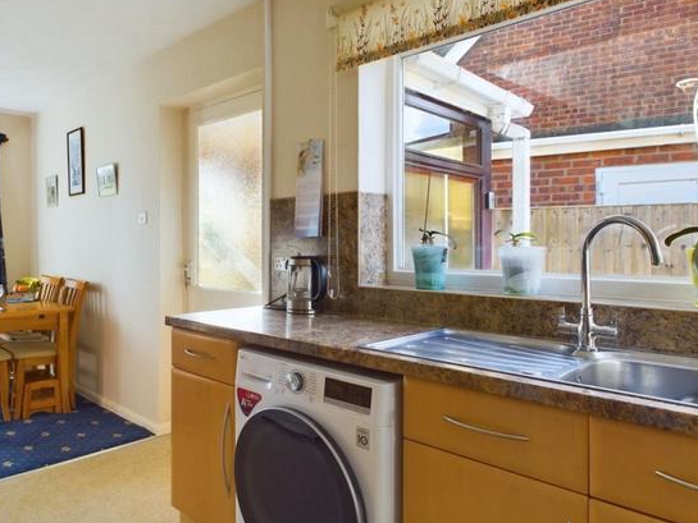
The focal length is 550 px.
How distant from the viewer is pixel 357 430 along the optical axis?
1.46 meters

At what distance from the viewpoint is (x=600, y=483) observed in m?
1.22

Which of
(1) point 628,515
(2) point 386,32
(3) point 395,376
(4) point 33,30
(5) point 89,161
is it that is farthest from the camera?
(5) point 89,161

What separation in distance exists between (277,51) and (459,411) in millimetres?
1825

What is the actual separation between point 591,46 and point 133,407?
10.1 feet

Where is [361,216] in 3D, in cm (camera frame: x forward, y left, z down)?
(224, -2, -18)

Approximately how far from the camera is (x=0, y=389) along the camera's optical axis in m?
3.20

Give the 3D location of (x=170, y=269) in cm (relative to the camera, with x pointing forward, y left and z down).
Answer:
(321, 111, 5)

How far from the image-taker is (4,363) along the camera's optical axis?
320 cm

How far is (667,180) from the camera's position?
1.82 metres

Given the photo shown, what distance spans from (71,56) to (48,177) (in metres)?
1.54

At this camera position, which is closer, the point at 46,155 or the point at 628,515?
the point at 628,515

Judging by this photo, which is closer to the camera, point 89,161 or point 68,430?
point 68,430

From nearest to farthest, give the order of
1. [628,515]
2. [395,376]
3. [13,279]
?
[628,515] → [395,376] → [13,279]

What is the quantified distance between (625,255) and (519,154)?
47cm

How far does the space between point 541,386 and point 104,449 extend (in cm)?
255

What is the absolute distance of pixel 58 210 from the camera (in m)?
4.14

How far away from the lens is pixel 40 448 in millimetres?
2843

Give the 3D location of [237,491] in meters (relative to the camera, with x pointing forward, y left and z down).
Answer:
(1.73, 0.37, 0.73)

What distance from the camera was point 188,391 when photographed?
2007 mm

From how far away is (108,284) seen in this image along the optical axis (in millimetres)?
3578

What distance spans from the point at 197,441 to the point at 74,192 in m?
2.72
